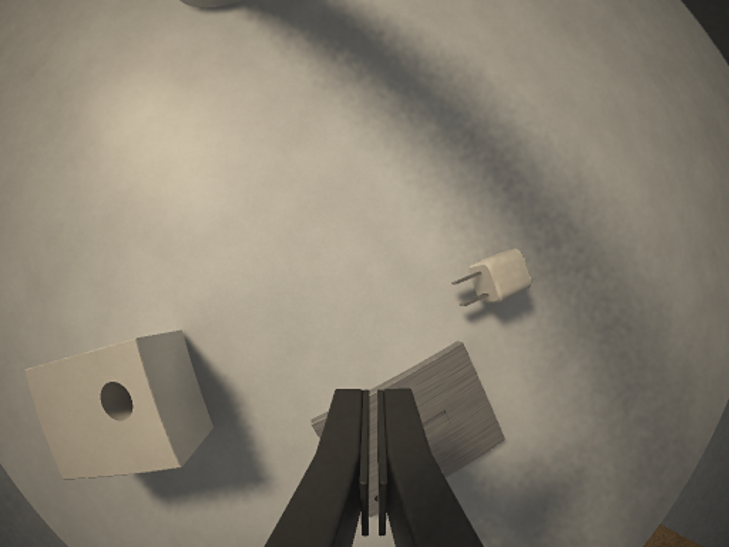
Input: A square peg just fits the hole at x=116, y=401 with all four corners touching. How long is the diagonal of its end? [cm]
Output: 1.8 cm
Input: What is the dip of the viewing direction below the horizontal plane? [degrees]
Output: 80°
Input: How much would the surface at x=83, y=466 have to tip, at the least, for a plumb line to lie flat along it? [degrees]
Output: 90°
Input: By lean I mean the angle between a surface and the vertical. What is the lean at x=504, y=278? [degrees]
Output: 89°
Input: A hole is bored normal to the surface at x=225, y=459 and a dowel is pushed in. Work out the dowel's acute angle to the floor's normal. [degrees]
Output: 0°
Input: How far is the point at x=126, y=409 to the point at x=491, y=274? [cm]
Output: 19.4 cm
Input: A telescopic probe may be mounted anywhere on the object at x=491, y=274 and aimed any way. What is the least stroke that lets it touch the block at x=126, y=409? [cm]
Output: 15.0 cm
